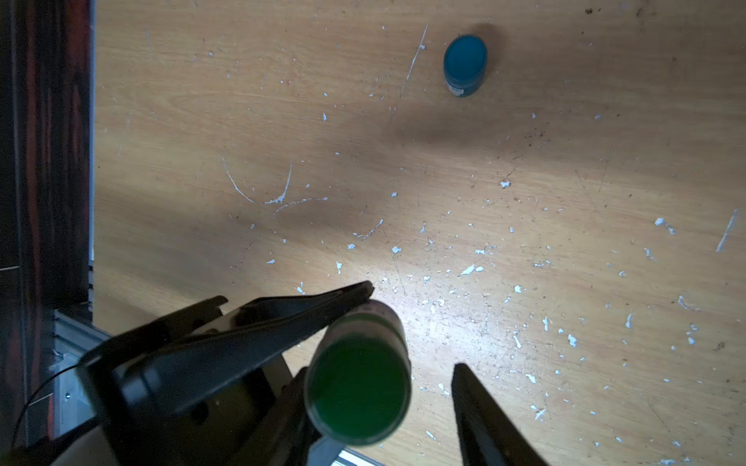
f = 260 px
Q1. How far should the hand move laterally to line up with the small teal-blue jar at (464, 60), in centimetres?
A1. Right: 6.6 centimetres

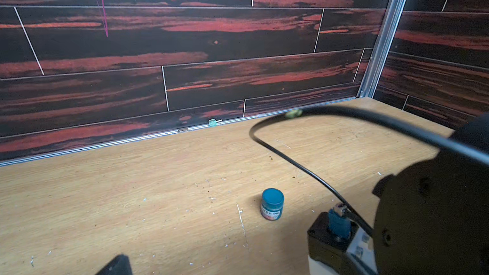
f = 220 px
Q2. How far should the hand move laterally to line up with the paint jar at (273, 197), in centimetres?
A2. Right: 6.2 centimetres

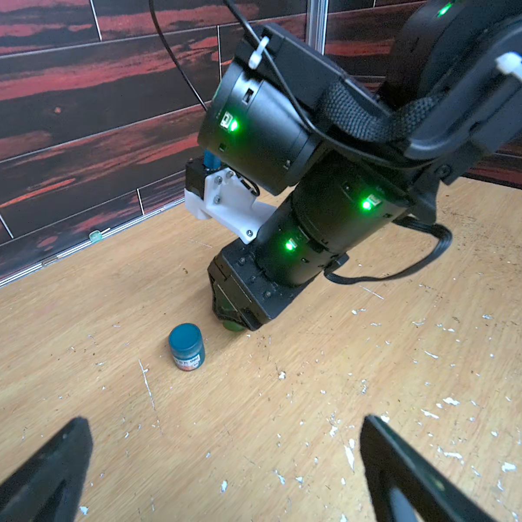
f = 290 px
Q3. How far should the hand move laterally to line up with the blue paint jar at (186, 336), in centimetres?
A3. Left: 3.1 centimetres

